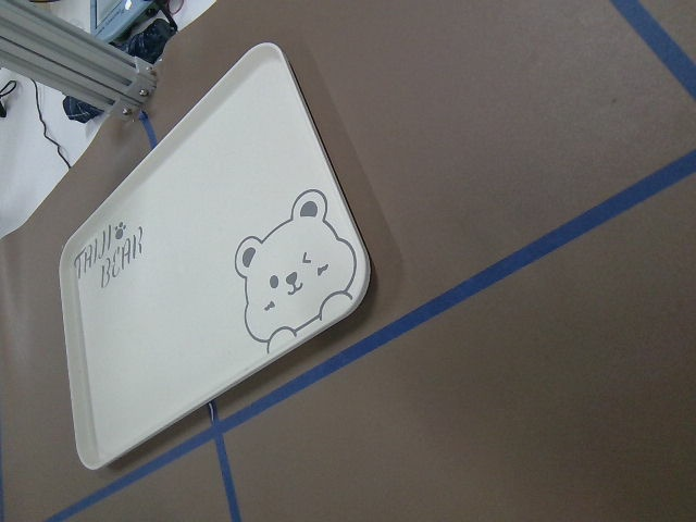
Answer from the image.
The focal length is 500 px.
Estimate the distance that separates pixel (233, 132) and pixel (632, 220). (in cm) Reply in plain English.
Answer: Taking depth into account, pixel (233, 132) and pixel (632, 220) are 33.8 cm apart.
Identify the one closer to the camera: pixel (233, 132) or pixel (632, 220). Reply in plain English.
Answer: Of pixel (233, 132) and pixel (632, 220), nearest the camera position is pixel (632, 220).
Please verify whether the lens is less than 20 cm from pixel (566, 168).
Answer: no
